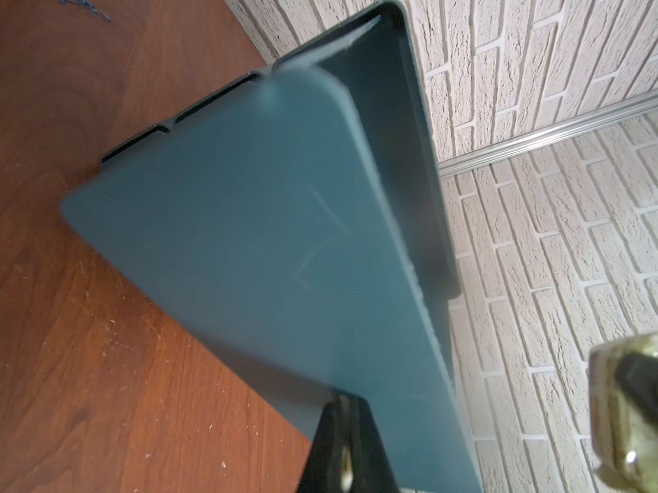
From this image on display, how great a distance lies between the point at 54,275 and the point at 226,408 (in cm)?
17.0

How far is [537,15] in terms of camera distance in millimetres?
469

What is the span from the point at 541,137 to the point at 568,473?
0.69 m

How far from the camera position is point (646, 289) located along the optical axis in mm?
504

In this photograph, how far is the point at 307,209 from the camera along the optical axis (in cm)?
5.3

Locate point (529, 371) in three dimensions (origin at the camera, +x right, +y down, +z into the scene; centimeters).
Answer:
(42.1, 24.6, 54.5)

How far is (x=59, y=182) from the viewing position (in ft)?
0.64

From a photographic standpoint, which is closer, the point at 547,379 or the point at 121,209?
the point at 121,209

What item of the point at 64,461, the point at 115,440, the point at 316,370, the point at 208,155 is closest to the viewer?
the point at 208,155

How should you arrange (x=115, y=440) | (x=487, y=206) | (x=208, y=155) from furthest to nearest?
(x=487, y=206) → (x=115, y=440) → (x=208, y=155)

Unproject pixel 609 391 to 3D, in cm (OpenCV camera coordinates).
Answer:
(17.5, 8.5, 15.8)

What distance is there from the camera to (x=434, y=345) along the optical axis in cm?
7.4

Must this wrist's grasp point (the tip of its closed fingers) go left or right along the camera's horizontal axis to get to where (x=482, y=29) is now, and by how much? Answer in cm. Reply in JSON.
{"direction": "right", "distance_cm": 27.4}

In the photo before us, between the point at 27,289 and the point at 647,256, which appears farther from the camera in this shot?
the point at 647,256

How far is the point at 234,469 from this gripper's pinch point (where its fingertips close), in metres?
0.24

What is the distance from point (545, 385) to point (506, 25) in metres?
0.65

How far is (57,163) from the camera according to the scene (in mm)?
198

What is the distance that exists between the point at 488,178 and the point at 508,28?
0.32m

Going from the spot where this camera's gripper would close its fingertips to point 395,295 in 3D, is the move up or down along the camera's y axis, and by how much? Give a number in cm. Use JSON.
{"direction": "up", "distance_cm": 4.1}

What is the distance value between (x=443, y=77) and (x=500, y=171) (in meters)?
0.29

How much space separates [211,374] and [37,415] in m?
0.12

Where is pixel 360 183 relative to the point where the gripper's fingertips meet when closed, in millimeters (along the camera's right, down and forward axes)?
(-1, -63, -45)

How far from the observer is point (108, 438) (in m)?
0.19

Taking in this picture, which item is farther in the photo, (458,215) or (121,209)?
(458,215)

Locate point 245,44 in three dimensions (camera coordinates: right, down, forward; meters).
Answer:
(-0.131, -0.301, 0.458)

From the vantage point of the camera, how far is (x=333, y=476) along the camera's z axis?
61 mm

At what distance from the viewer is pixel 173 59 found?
0.31 meters
